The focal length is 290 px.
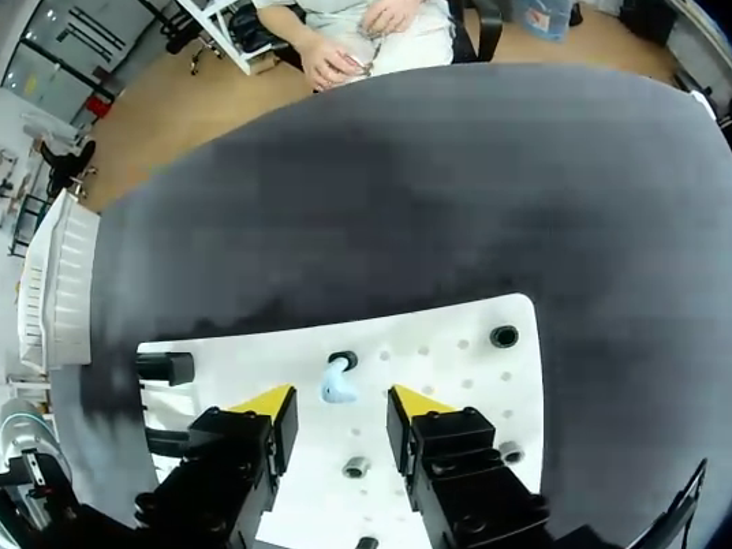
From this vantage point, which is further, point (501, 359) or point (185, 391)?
point (185, 391)

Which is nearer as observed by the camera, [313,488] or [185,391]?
[313,488]

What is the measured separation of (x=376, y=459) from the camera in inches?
5.17

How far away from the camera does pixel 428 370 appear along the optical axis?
136mm

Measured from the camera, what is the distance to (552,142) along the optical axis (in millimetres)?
147

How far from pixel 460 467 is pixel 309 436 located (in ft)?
0.327

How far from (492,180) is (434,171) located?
35mm

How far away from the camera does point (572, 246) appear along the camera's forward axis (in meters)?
0.133

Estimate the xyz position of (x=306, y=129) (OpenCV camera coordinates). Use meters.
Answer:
(-0.044, -0.112, 0.199)

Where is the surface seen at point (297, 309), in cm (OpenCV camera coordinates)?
(-4.1, 2.1, 16.8)

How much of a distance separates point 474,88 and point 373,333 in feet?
0.611

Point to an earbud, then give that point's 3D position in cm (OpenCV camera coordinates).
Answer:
(336, 384), at (-1.3, 5.0, 12.4)

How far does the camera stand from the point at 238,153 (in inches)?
8.44

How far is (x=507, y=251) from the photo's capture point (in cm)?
14.3

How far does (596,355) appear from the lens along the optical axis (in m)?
0.118

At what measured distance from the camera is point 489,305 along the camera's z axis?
134 mm

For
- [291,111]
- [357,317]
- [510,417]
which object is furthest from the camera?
[291,111]

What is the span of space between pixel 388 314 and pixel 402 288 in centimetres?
1.6
